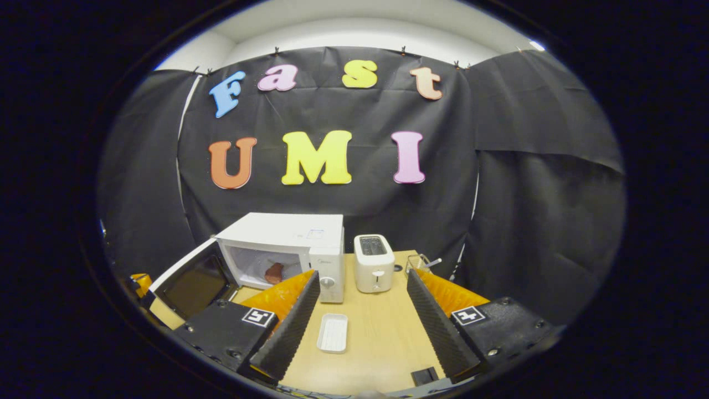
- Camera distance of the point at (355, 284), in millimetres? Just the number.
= 610
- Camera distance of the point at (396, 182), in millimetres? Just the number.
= 890
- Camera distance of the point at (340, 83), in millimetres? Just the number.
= 757
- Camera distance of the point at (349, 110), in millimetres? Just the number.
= 803
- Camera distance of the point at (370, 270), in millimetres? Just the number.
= 527
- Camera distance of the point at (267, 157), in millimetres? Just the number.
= 808
